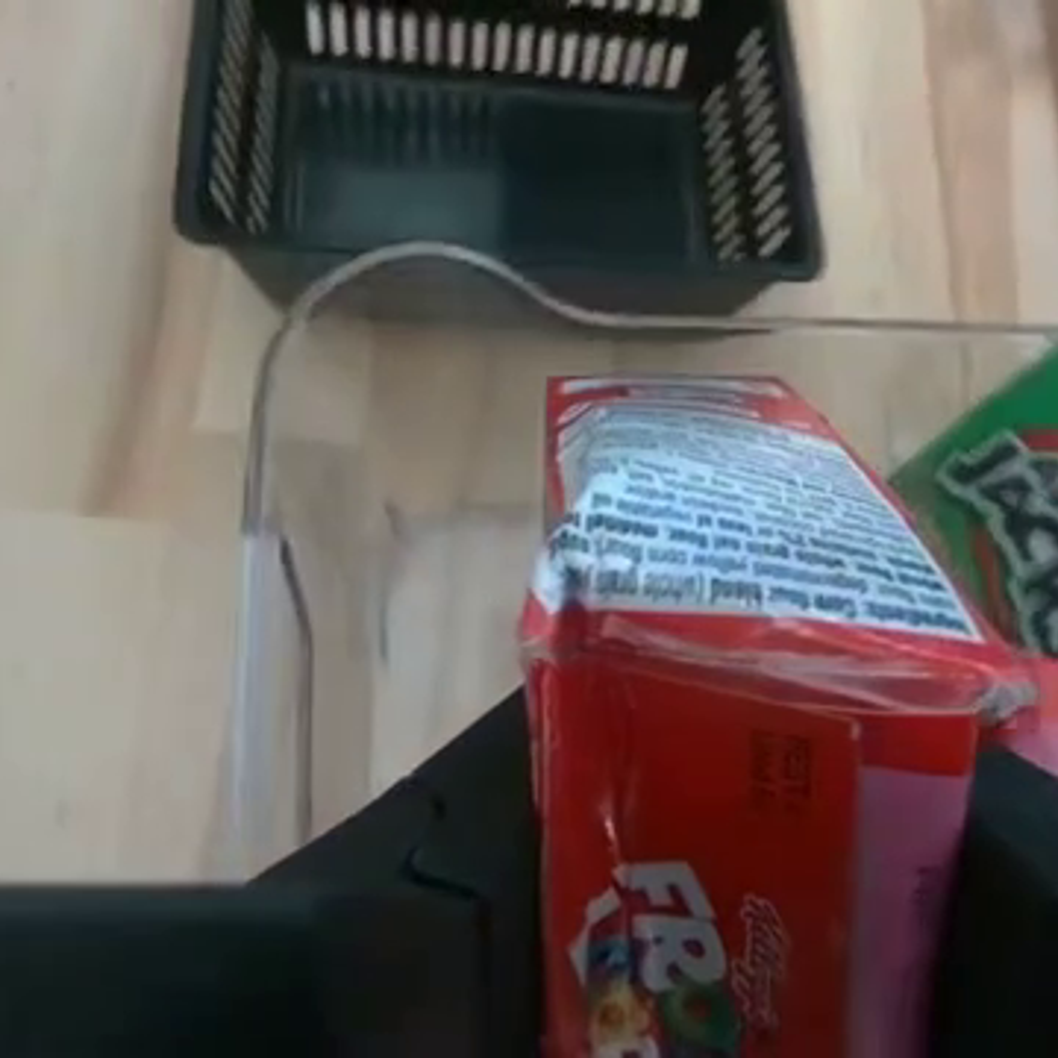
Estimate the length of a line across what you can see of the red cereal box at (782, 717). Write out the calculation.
Actual size ≈ 3.1 cm
Edges: (533, 717), (980, 717)
Apparent size = 980 - 533 = 447 px
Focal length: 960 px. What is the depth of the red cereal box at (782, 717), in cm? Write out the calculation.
Depth = focal length * actual size / apparent size = 960 * 3.1 / 447 = 6.7 cm
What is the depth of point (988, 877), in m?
0.067
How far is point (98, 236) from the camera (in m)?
0.264
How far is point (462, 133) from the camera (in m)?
0.296
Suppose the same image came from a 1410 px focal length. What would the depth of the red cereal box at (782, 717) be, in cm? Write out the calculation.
Depth = focal length * actual size / apparent size = 1410 * 3.1 / 447 = 9.8 cm
